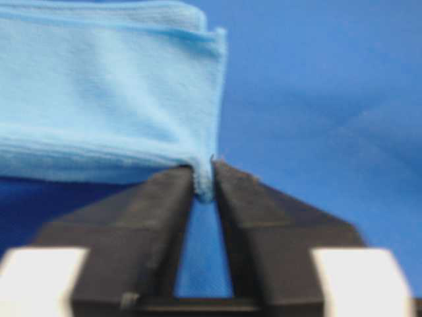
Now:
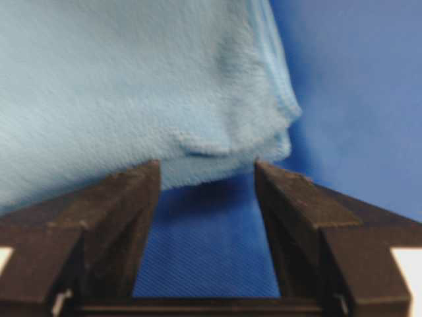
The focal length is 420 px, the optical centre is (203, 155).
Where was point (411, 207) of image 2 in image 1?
out of view
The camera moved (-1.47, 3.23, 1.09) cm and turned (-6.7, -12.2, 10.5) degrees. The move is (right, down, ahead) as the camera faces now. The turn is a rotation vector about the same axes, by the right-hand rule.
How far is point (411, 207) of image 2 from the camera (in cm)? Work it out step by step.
In image 1: out of view, so can't triangulate
Depth by eye ≈ 17.3 cm
